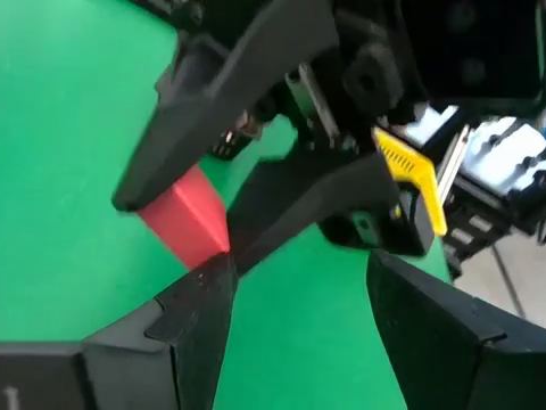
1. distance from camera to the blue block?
Not in the image.
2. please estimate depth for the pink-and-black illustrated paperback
Not in the image.
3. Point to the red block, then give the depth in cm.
(188, 216), 10.5 centimetres
